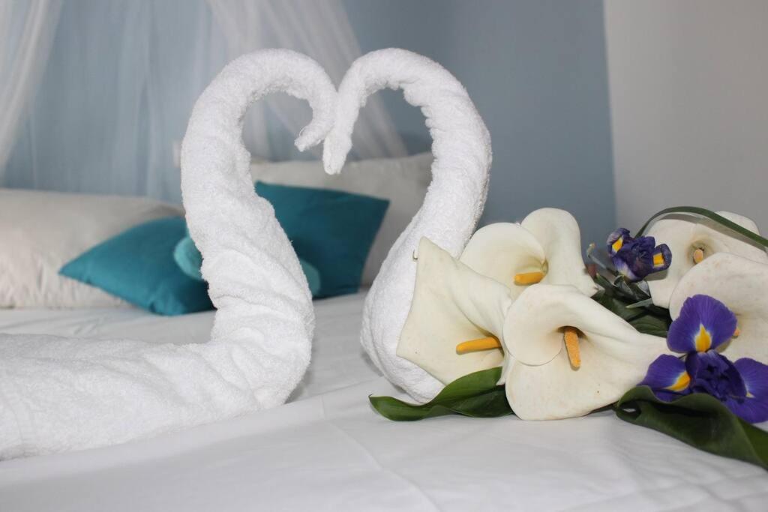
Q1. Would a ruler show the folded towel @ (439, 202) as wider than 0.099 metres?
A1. Yes.

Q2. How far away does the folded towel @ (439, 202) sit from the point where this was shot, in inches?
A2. 43.8 inches.

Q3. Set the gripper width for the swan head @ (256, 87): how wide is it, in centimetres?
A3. 15.2 centimetres.

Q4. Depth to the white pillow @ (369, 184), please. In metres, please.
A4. 2.222 metres.

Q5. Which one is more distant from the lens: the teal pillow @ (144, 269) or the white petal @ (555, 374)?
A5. The teal pillow.

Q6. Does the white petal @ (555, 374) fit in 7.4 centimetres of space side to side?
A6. No.

